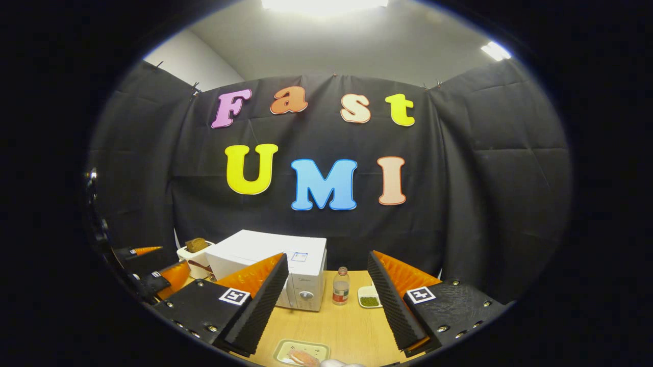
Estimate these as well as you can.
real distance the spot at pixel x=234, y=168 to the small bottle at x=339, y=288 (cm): 86
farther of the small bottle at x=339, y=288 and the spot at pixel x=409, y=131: spot at pixel x=409, y=131
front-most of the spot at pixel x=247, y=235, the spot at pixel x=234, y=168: spot at pixel x=247, y=235
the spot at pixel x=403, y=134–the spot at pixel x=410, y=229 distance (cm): 63
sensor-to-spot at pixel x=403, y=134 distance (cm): 85
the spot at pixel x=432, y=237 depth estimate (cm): 81
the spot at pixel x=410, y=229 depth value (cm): 82
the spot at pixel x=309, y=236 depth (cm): 84
